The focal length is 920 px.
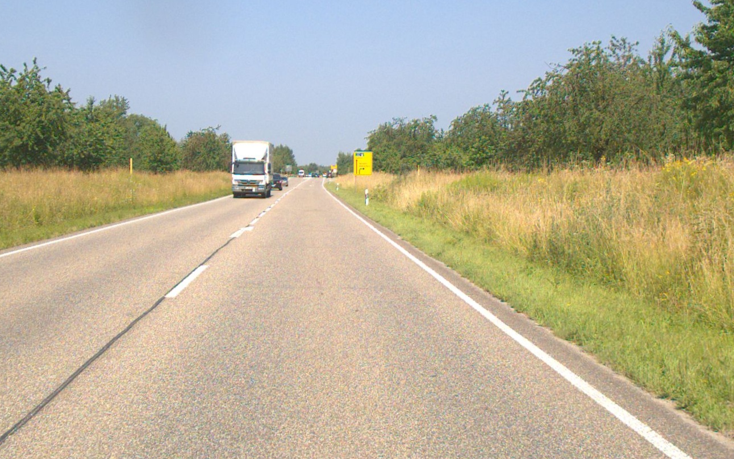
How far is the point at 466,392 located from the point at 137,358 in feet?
9.21

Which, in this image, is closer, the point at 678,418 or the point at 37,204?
the point at 678,418

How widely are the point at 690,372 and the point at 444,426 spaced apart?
242cm

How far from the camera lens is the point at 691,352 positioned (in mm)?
7920

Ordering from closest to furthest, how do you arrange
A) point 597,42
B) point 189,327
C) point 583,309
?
1. point 189,327
2. point 583,309
3. point 597,42

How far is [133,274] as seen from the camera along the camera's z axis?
14084 mm

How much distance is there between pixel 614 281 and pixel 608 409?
26.2 ft

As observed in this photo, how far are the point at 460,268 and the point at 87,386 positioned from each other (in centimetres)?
951

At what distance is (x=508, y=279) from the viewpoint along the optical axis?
13.6 m

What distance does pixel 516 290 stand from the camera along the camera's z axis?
12233 millimetres

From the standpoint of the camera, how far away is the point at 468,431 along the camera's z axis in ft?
18.9

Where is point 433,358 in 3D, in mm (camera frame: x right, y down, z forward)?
(566, 1054, 7985)

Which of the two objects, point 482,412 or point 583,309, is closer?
point 482,412

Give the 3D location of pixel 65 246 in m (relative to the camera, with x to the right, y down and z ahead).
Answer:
(-6.30, 0.34, 18.97)

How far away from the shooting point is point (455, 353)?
832cm

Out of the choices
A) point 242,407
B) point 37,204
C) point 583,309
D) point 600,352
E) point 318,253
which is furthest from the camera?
point 37,204

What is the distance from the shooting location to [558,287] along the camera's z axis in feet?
43.0

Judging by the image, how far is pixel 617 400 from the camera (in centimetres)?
661

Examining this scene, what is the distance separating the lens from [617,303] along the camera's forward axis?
1163 centimetres

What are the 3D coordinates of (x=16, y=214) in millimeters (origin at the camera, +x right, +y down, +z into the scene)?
(-9898, -399, 25503)

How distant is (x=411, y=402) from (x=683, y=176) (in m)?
11.9

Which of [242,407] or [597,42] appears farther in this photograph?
[597,42]

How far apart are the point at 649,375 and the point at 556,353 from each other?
1.16 m
